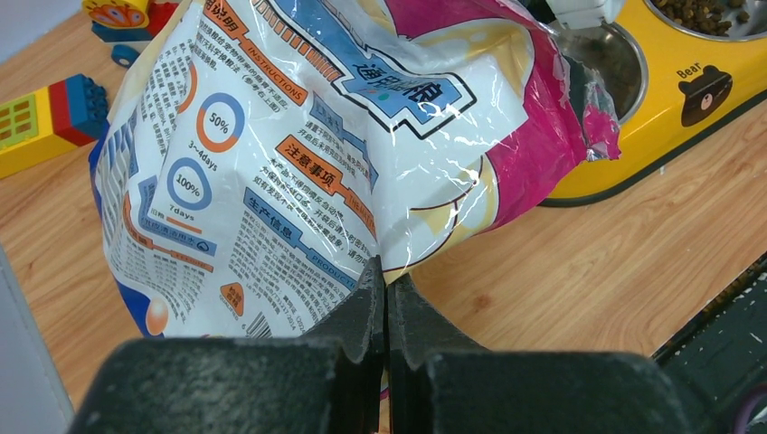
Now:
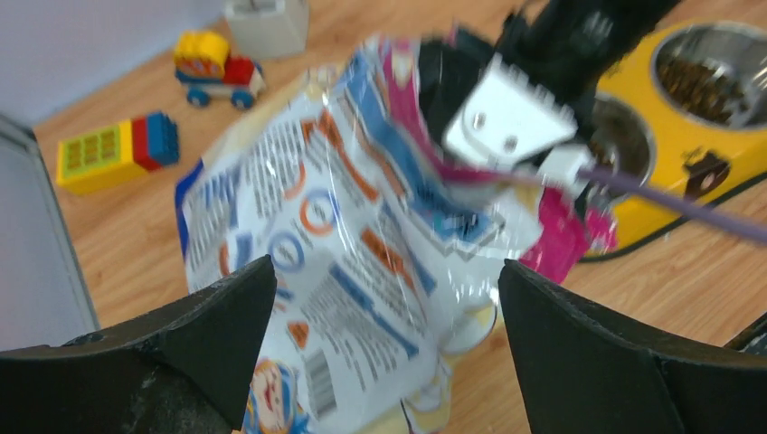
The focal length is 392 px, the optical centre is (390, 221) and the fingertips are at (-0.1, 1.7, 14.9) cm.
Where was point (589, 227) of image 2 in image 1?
[586, 126]
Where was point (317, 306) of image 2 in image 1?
[245, 255]
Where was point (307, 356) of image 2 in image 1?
[248, 325]
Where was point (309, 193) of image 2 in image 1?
[205, 101]
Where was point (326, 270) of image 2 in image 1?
[241, 201]
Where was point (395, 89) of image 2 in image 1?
out of view
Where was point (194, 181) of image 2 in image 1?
[103, 142]
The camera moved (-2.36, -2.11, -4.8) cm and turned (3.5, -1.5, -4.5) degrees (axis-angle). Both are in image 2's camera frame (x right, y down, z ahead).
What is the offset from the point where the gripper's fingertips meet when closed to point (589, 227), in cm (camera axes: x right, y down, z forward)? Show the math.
Match in image 1: (586, 126)
Lens distortion: small
Corrected for the turn = (586, 126) rotated by (-3.5, 1.5, 4.5) degrees = (603, 166)
Parallax in y = 166 - 227 = -61 px
Pixels from centre = 166 - 221 = -55 px
Depth = (focal length × move down - pixels from centre × move ahead) / parallax = (392 × (-2.11) - (-55) × (-4.8)) / (-61) = (-827.12 - 264) / (-61) = -1091.12 / (-61) = 17.9 cm
Right of the camera = (x - centre x) × depth / focal length = (589 - 390) × 17.9 / 392 = 9.1 cm
Down from the camera = (y - centre y) × depth / focal length = (227 - 221) × 17.9 / 392 = 0.3 cm
Offset = (right, down, depth) - fingertips = (9.1, 0.3, 17.9) - (-0.1, 1.7, 14.9) = (9.2, -1.4, 3.0) cm
Between the fingers? no
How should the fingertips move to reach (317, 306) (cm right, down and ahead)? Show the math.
Match in image 1: (245, 255)
Lens distortion: small
Corrected for the turn = (245, 255) rotated by (-3.5, 1.5, 4.5) degrees = (253, 268)
Parallax in x = 253 - 317 = -64 px
Pixels from centre = 253 - 390 = -137 px
Depth = (focal length × move right - pixels from centre × move ahead) / parallax = (392 × (-2.36) - (-137) × (-4.8)) / (-64) = (-925.12 - 657.6) / (-64) = -1582.72 / (-64) = 24.7 cm
Right of the camera = (x - centre x) × depth / focal length = (317 - 390) × 24.7 / 392 = -4.6 cm
Down from the camera = (y - centre y) × depth / focal length = (306 - 221) × 24.7 / 392 = 5.4 cm
Offset = (right, down, depth) - fingertips = (-4.6, 5.4, 24.7) - (-0.1, 1.7, 14.9) = (-4.5, 3.7, 9.8) cm
Between the fingers? no
